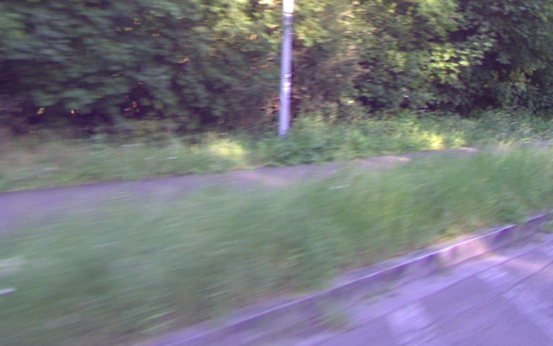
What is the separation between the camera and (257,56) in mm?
13614

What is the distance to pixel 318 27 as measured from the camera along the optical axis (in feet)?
45.2

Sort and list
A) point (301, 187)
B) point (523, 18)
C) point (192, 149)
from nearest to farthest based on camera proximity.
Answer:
point (301, 187), point (192, 149), point (523, 18)

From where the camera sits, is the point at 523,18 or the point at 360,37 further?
the point at 523,18

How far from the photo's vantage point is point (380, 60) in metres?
16.7

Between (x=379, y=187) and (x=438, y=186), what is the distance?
839 millimetres

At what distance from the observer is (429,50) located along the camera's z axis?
59.2 feet

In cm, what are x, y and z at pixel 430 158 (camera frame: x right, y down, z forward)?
(198, -21, 895)

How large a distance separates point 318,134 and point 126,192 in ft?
17.7

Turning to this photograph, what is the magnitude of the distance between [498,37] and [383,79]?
4484mm

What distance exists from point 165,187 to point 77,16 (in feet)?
9.31

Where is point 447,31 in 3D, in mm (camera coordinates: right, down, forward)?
(4414, -3585, 17565)

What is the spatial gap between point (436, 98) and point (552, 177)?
32.7 feet

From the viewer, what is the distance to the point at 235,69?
12.3 meters

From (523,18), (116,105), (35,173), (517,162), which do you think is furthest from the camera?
(523,18)

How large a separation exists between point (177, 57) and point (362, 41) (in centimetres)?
619

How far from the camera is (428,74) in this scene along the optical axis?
18346mm

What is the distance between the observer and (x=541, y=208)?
339 inches

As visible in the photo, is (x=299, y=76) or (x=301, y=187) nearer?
(x=301, y=187)

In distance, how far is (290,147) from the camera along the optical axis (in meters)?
11.9

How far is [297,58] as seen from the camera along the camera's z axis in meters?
14.4

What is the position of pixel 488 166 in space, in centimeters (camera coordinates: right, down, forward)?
(253, -11, 842)

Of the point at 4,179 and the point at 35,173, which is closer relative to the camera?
the point at 4,179
